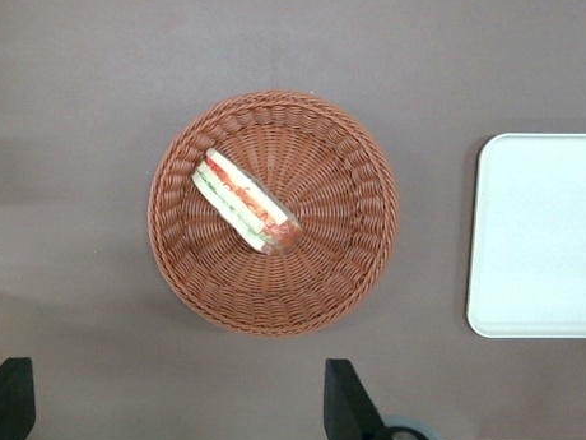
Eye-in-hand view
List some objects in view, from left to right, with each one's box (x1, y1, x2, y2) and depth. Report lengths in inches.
- brown wicker basket: [148, 91, 397, 337]; 24.0 in
- packaged bread: [192, 148, 303, 254]; 20.2 in

